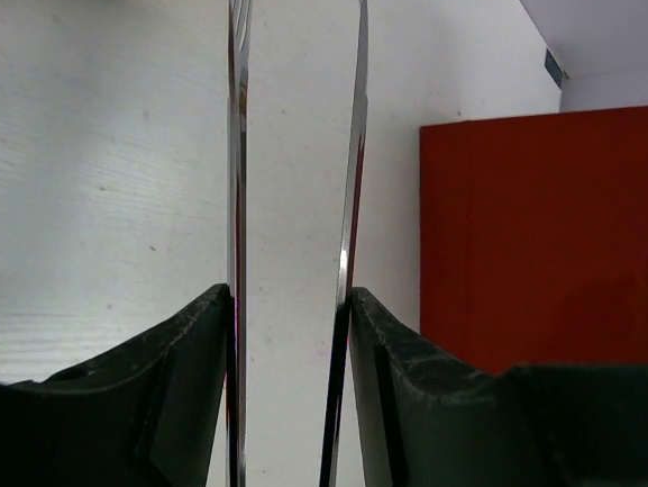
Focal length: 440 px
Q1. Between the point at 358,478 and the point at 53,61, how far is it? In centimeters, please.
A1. 45.7 centimeters

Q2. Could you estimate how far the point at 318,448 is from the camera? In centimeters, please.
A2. 41.3 centimeters

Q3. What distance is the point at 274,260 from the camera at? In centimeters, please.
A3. 35.2 centimeters

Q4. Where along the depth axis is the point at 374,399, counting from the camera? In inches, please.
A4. 3.7 inches

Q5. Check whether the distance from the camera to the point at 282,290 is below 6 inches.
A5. nope

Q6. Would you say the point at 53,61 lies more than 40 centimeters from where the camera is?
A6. nope

